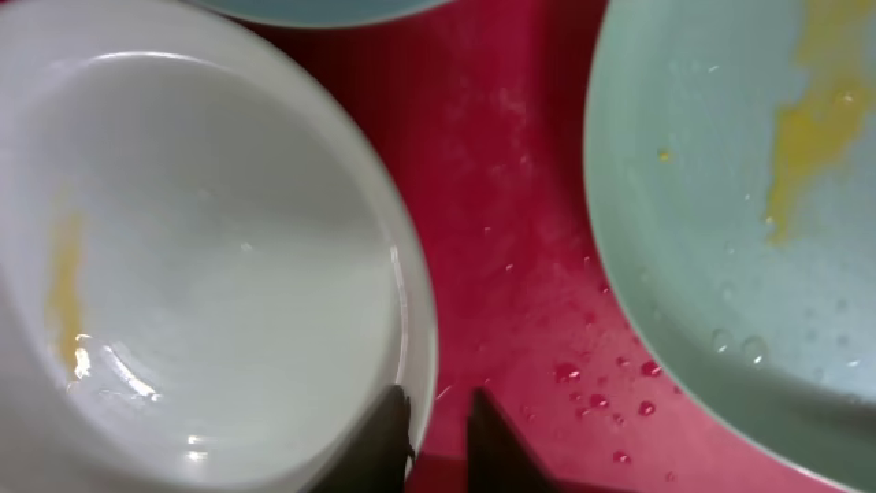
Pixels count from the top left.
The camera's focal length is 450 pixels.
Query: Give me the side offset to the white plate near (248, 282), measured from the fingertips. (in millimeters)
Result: Roughly 64 mm to the left for the white plate near (248, 282).
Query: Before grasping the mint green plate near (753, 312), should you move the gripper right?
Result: yes
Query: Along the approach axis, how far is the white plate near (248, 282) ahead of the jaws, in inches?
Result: Roughly 2.4 in.
